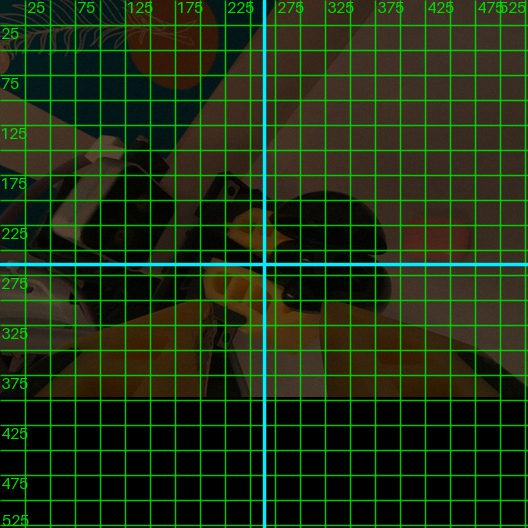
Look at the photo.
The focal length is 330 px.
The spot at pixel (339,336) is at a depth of 7.2 centimetres.
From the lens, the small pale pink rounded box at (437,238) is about 31.2 centimetres away.
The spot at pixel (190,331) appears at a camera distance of 7.0 centimetres.
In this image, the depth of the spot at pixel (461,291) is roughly 29.5 centimetres.
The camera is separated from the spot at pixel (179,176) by 67.7 centimetres.
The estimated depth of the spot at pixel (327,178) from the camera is 48.3 centimetres.
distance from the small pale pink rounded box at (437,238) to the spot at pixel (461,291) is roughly 5.1 centimetres
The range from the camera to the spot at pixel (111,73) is 54.1 centimetres.
